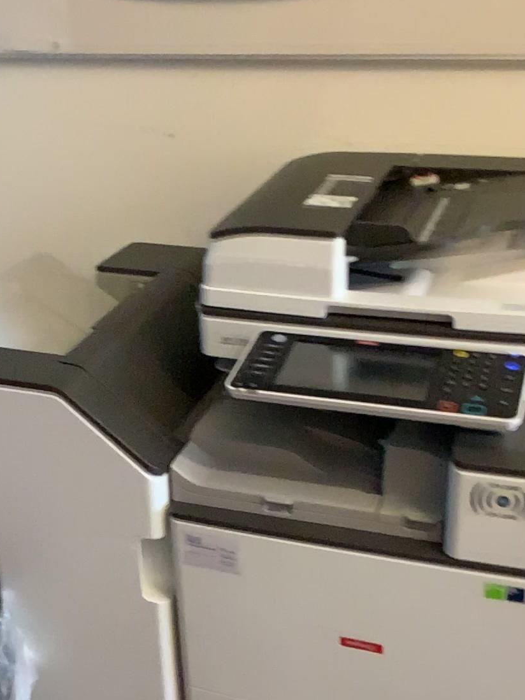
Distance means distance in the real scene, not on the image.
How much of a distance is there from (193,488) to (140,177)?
77 centimetres

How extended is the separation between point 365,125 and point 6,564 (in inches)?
38.6

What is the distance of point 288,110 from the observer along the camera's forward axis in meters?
1.86

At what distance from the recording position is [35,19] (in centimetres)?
191

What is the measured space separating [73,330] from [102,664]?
555 mm

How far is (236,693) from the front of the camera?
156 centimetres

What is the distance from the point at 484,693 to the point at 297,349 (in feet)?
1.79

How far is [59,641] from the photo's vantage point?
5.36 ft

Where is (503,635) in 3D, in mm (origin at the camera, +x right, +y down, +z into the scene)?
(322, 382, 1343)

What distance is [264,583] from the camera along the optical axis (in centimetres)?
145

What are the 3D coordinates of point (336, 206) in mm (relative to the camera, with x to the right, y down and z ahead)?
(108, -211, 1512)

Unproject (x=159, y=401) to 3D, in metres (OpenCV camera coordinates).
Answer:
(-0.16, 0.08, 1.55)

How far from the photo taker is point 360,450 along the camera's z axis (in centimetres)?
147

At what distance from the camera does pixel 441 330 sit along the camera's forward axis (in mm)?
1395

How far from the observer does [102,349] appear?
155 centimetres

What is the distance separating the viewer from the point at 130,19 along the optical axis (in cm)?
185
